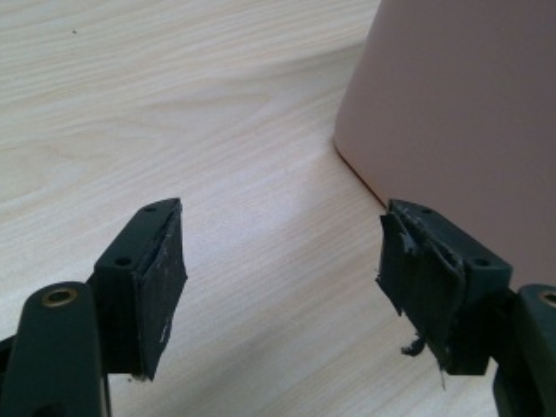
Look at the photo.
greater camera distance (the pink box wall at (492,131), the point at (115,200)): the point at (115,200)
true distance the point at (504,136) to the pink box wall at (492,131): 0.4cm
the point at (372,263) observed depth: 16.9cm
the point at (101,146) observed depth: 17.6cm
